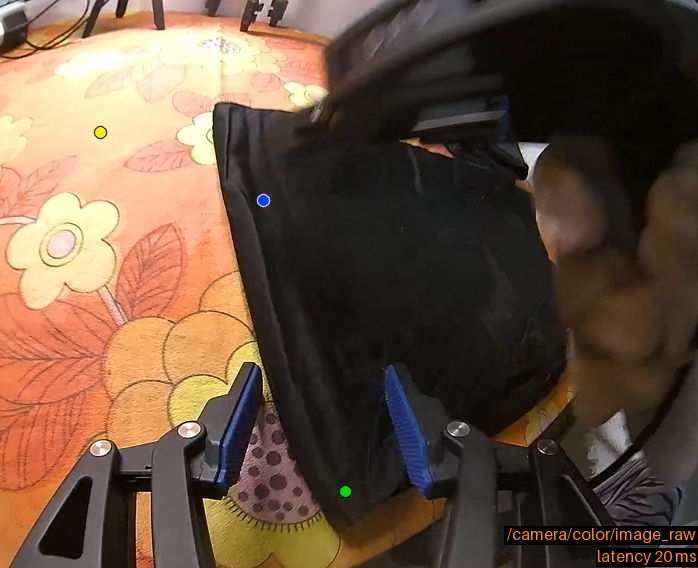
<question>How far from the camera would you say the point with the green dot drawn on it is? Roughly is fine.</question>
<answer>Approximately 114 mm.</answer>
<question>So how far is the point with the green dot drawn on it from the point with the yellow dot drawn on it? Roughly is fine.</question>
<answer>The distance is about 261 mm.</answer>
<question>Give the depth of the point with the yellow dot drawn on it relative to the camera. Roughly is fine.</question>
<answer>145 mm from the camera.</answer>
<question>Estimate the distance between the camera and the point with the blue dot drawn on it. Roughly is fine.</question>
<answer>It's about 166 mm away.</answer>
